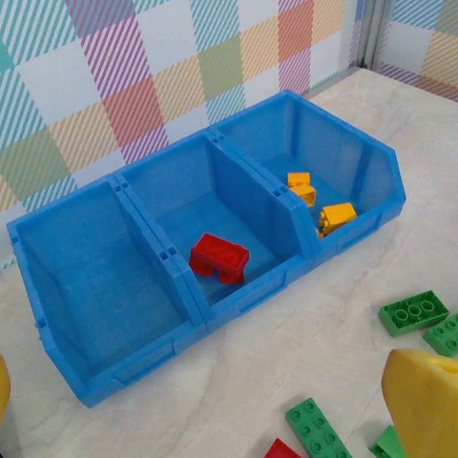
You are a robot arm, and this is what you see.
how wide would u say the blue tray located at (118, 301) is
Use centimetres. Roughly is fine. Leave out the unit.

25

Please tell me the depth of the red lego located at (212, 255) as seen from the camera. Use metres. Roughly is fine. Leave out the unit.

0.47

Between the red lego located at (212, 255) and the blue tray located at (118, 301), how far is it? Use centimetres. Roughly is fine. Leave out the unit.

14

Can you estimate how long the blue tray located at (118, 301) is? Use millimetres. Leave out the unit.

453

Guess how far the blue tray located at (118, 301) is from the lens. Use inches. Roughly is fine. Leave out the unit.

20

